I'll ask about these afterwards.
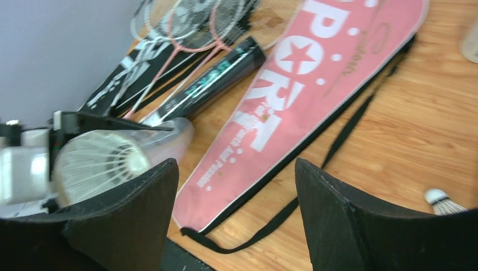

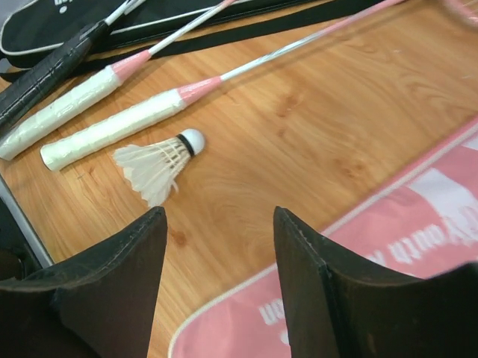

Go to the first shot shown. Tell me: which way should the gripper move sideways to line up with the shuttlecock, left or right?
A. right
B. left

A. right

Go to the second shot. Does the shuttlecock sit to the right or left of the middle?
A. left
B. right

A. left

